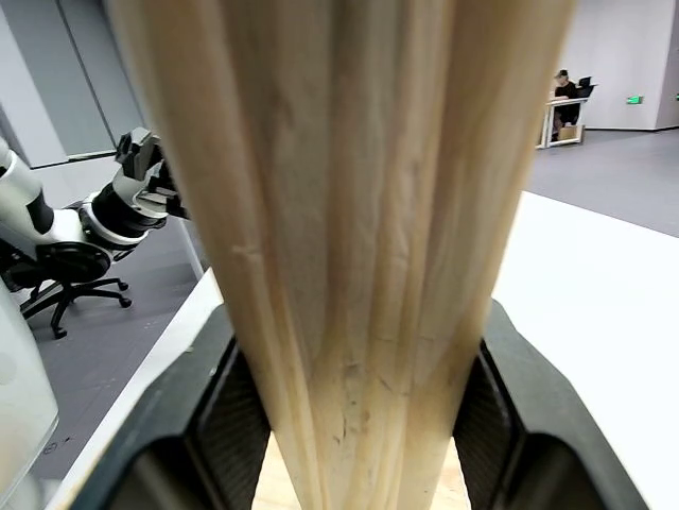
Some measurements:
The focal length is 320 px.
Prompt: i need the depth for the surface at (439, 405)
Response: It's 6.6 centimeters away.

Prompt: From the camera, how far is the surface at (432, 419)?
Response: 6.8 centimeters from the camera.

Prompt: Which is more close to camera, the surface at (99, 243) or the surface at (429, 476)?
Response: Closer: the surface at (429, 476)

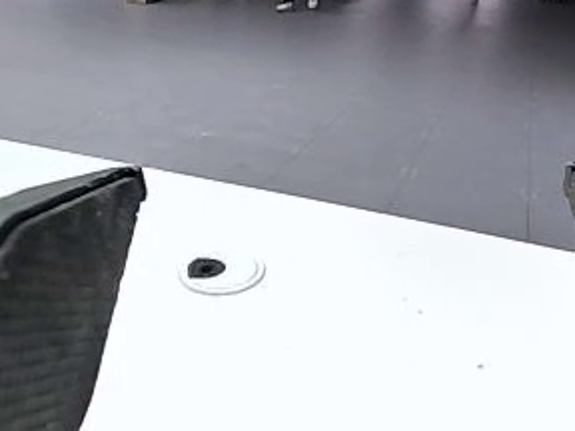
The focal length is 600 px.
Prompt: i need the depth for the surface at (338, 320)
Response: It's 40.6 centimeters away.

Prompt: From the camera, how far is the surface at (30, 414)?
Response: 7.5 centimeters from the camera.

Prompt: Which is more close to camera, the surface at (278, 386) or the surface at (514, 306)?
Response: Closer: the surface at (278, 386)

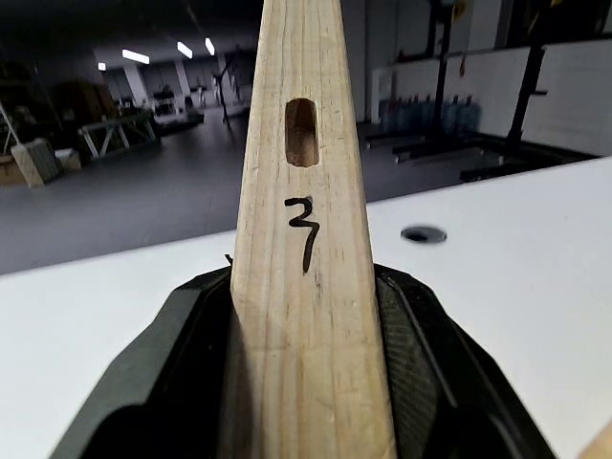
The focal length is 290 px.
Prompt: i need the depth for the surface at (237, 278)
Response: It's 7.9 centimeters away.

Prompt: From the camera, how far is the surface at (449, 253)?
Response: 34.3 centimeters from the camera.

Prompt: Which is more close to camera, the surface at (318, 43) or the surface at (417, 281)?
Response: Closer: the surface at (417, 281)

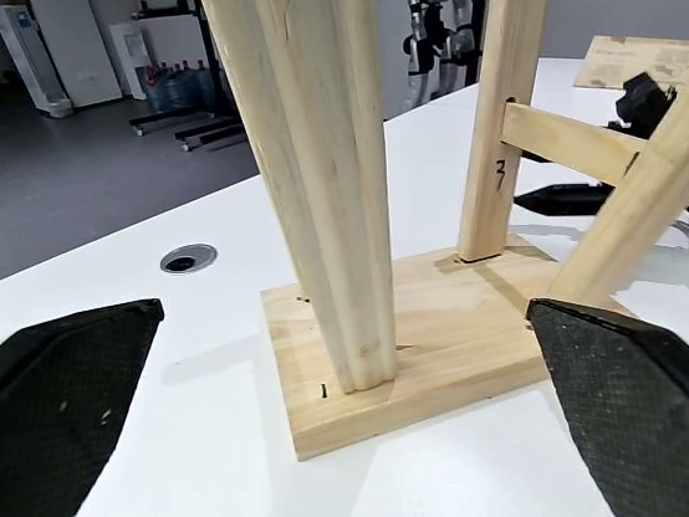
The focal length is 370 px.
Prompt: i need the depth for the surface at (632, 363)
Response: It's 6.2 centimeters away.

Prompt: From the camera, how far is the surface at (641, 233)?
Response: 19.5 centimeters from the camera.

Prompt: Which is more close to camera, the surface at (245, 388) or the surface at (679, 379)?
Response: Closer: the surface at (679, 379)

